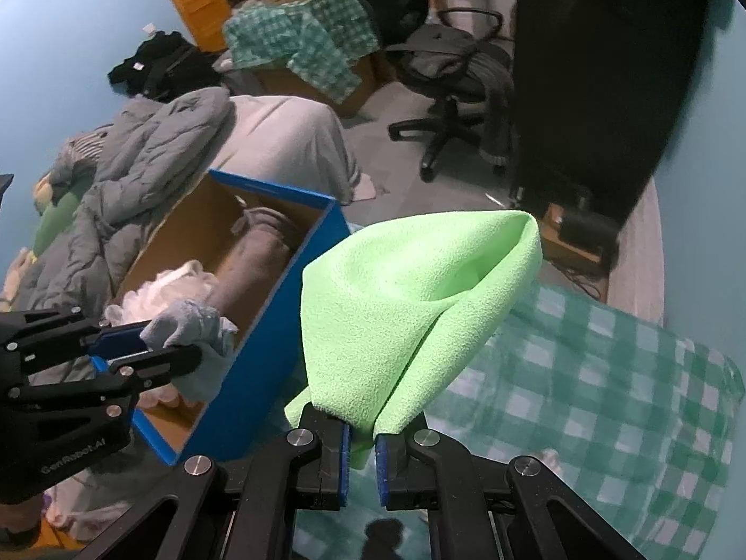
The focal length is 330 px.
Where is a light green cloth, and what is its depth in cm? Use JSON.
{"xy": [417, 310], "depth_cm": 9.2}
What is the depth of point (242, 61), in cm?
134.1
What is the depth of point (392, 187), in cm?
130.3
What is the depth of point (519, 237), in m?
0.104
